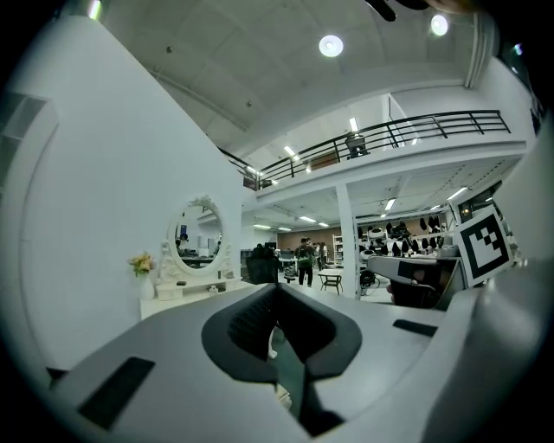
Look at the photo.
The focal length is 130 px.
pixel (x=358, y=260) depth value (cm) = 235.7
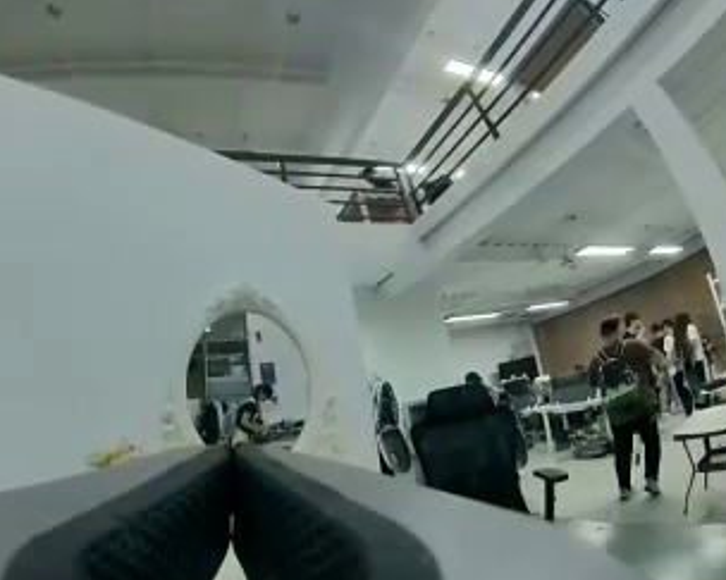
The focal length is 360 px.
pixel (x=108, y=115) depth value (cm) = 140.0
